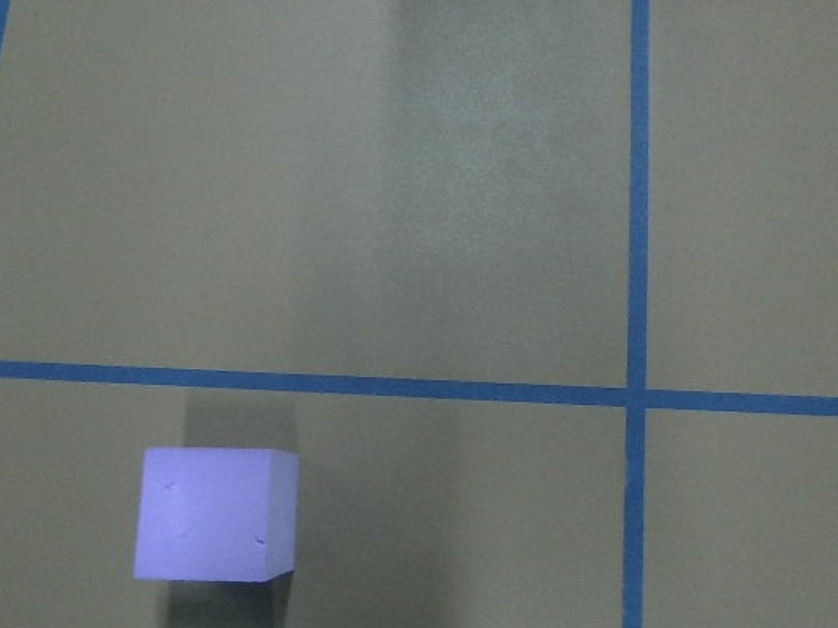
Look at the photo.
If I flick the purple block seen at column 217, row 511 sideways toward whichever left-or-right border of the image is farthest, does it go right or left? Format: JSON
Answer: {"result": "right"}
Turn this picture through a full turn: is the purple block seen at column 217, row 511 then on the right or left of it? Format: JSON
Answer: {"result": "left"}
